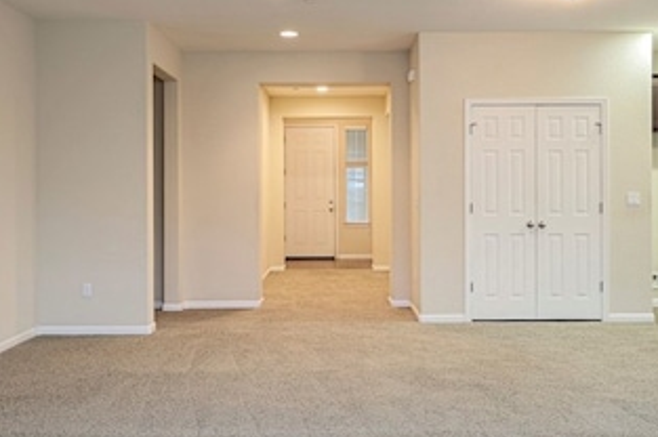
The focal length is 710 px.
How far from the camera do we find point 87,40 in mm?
6038

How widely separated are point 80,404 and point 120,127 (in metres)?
2.66

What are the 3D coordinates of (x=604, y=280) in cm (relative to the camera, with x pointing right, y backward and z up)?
(253, -652, -56)

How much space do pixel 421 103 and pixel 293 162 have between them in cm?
598

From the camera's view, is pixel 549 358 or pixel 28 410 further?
pixel 549 358

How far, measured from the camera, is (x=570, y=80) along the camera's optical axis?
6445 mm

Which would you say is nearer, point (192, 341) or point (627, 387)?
point (627, 387)

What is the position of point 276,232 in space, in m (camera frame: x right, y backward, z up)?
(-0.83, -11.26, -0.21)

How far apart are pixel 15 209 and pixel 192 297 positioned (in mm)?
2191

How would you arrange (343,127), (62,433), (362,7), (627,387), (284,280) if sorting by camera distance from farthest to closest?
(343,127)
(284,280)
(362,7)
(627,387)
(62,433)

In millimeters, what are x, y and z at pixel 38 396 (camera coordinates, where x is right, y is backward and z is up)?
(-1744, -4317, -1063)

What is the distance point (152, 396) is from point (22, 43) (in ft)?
10.7

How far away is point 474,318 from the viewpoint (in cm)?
654

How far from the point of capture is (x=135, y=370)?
492cm

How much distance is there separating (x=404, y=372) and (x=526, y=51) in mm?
3301

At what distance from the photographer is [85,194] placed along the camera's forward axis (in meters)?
6.06

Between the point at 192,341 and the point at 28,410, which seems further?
the point at 192,341

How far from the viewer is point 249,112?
737 cm

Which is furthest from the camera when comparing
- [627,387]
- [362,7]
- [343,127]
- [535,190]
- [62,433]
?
[343,127]

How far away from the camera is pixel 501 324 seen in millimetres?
6422

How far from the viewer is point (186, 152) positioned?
7370 mm

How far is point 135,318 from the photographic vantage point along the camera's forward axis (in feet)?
20.1

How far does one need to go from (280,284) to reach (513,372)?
4.93 metres
